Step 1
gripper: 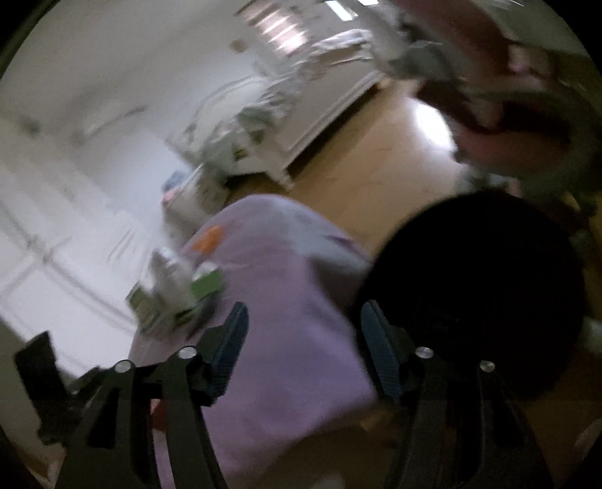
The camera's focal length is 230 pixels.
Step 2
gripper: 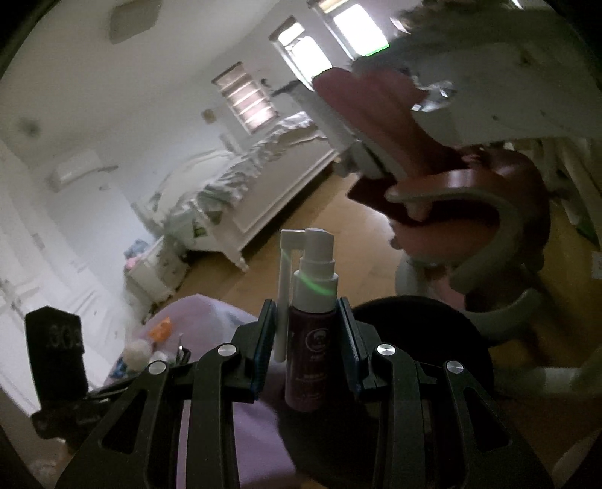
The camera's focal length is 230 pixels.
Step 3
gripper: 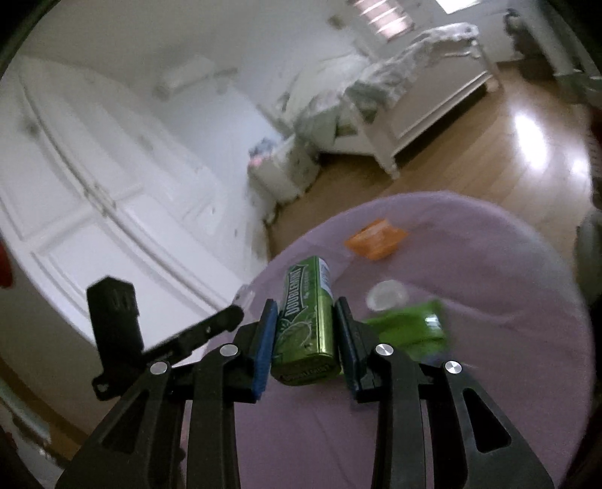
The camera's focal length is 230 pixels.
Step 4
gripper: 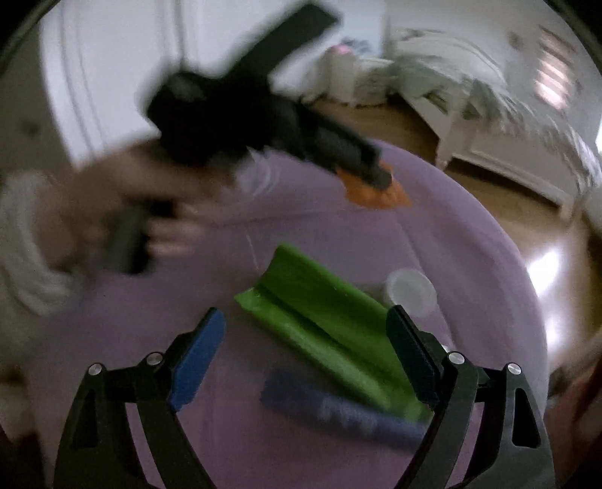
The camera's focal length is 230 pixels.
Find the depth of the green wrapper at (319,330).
0.5 ft
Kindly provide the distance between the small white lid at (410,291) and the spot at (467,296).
0.2 ft
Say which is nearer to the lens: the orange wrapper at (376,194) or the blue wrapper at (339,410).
The blue wrapper
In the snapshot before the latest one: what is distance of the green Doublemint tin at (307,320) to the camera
0.4 ft
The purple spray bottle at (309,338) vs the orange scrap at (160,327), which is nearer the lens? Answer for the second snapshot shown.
The purple spray bottle
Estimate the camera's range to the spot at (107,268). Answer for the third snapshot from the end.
6.7 ft
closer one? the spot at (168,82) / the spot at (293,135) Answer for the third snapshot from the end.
The spot at (293,135)
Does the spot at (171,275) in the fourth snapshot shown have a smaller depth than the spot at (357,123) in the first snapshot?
Yes
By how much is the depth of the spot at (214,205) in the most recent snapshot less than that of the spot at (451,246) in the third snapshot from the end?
0.5 ft
